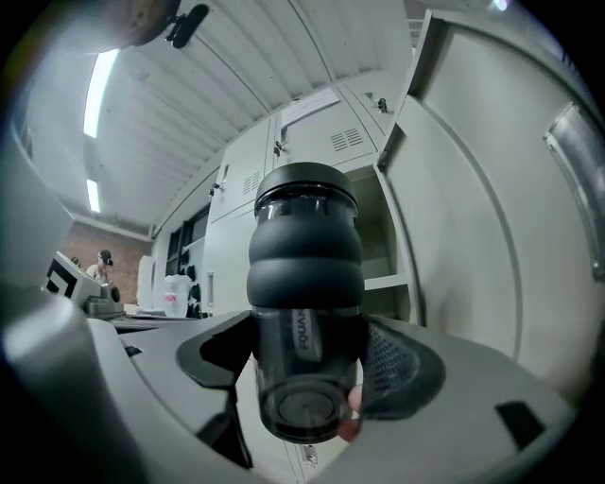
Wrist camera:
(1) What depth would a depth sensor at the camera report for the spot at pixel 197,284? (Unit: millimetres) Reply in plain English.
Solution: The spot at pixel 197,284 sits about 1951 mm away.
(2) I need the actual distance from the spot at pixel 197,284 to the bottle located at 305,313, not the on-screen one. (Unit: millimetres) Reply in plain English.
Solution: About 2636 mm, straight-line.
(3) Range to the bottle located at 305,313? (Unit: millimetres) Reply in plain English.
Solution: The bottle located at 305,313 sits about 77 mm away.
